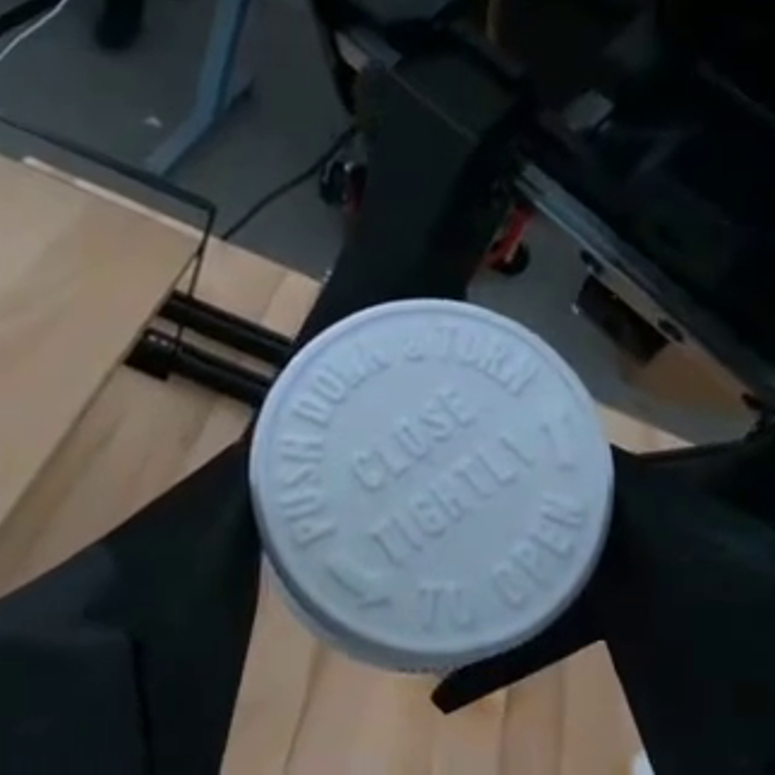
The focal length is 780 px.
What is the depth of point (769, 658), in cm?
6.3
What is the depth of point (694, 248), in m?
0.133
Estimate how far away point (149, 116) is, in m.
2.516
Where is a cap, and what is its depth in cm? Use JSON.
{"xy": [430, 447], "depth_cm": 9.3}
